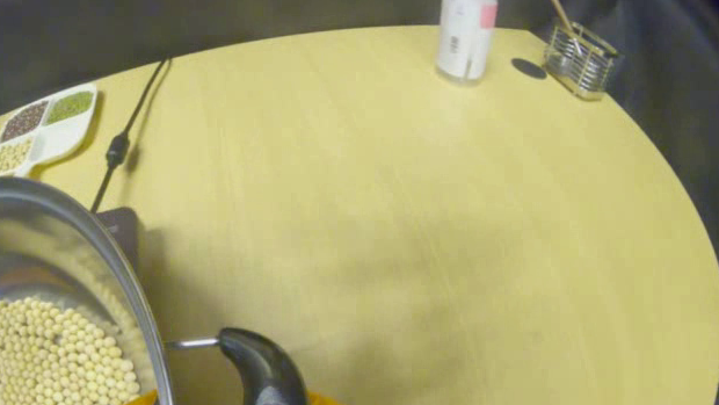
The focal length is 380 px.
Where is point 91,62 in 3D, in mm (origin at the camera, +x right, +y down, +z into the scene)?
(-336, -233, 374)

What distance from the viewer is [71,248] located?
14.0cm

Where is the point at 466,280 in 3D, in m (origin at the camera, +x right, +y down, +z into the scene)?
(0.073, 0.054, 0.233)

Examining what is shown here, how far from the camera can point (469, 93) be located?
36.3 cm

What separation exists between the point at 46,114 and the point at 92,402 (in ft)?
1.216

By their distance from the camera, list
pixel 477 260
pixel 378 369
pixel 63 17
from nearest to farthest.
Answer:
pixel 378 369, pixel 477 260, pixel 63 17

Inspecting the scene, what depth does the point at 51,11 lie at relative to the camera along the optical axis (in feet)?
0.933

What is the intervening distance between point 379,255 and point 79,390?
206mm

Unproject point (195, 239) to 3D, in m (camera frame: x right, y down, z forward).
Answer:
(-0.109, 0.028, 0.230)

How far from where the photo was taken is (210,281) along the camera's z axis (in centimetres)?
21.3

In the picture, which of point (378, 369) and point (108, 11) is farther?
point (108, 11)

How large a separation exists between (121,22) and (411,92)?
1.173 feet

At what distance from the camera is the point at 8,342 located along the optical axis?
0.138 m

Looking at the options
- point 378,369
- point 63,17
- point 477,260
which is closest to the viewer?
point 378,369

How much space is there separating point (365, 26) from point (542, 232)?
37.1cm

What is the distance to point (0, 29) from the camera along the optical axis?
26.1 cm

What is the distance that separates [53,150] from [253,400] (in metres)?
0.340

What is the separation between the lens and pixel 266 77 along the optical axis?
0.351m

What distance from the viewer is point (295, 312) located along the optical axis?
207 mm

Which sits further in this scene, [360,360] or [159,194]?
[159,194]

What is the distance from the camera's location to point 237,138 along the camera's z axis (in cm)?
29.1

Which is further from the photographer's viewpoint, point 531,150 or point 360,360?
point 531,150

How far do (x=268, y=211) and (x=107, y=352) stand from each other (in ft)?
0.485
